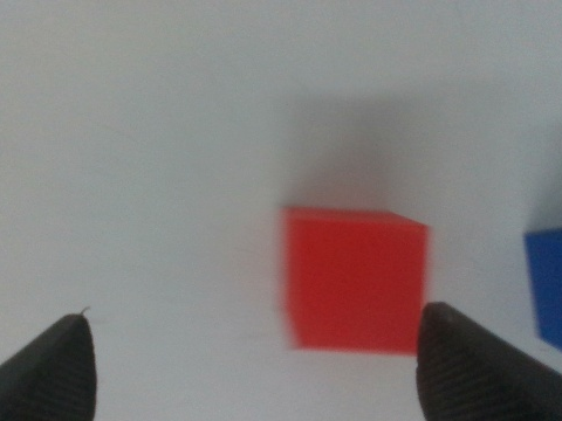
Query: does the tool need to go right to center on the red cube at <354, 250>
Return a boolean.
Result: True
Query: Along the line the hand is pointing, how far ahead of the fingertips does the red cube at <354, 250> lie? Tell me briefly.
Result: 3.2 inches ahead.
